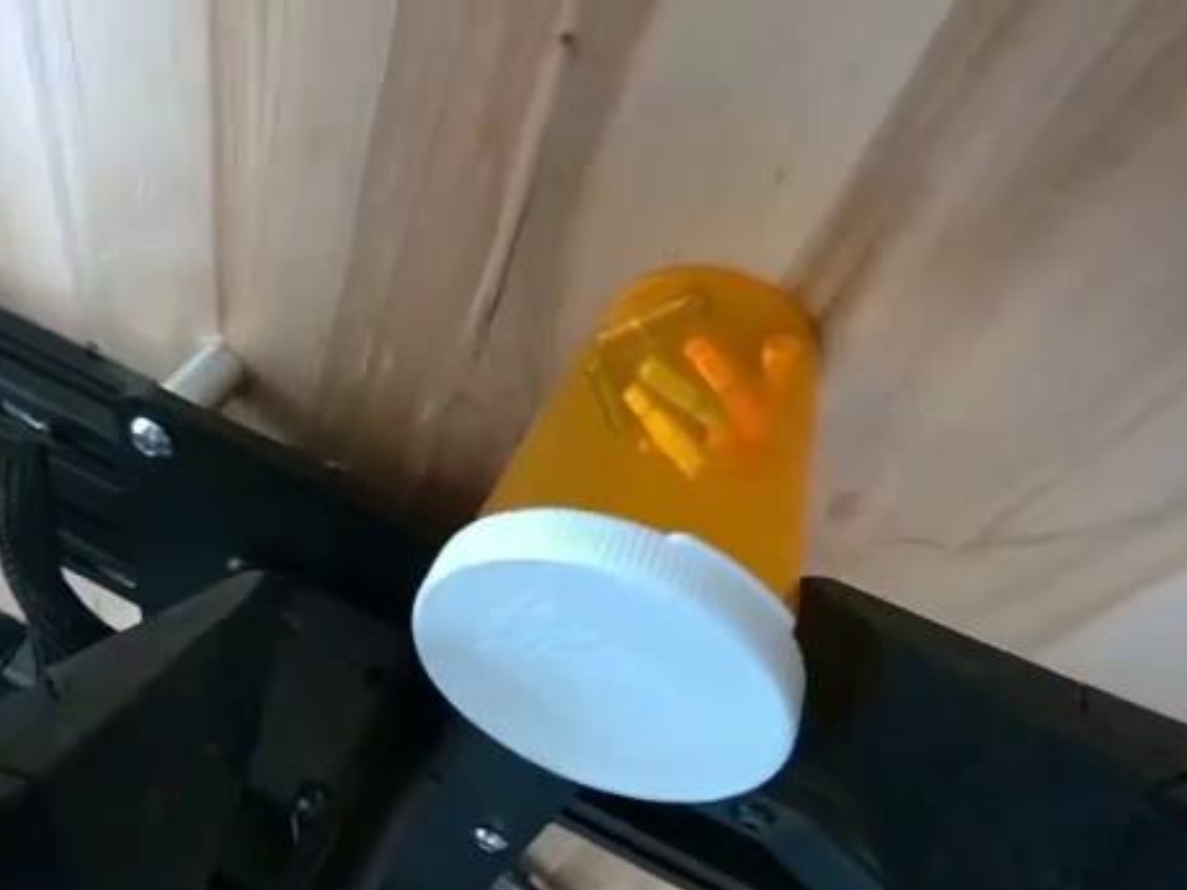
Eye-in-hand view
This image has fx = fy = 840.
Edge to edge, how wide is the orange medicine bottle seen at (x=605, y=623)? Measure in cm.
4.0 centimetres or so.
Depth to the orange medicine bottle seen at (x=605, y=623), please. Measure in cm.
9.1 centimetres, roughly.
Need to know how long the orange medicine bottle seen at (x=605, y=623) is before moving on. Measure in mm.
I'd put the orange medicine bottle seen at (x=605, y=623) at 77 millimetres.
